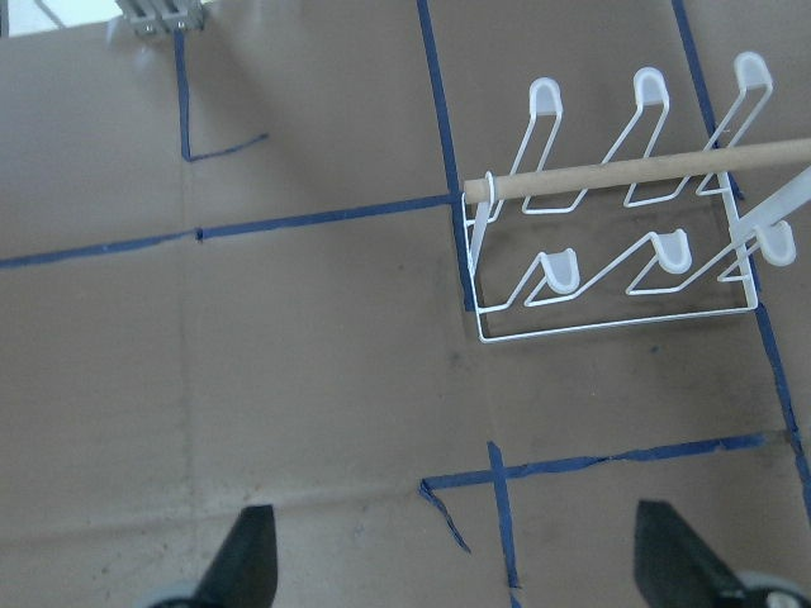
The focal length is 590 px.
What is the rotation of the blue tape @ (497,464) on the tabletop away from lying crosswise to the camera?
Roughly 84 degrees
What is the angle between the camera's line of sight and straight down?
Roughly 12 degrees
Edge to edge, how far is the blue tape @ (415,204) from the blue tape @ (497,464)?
Roughly 8.3 inches
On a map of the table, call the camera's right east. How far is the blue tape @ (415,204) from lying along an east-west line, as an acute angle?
Roughly 7 degrees
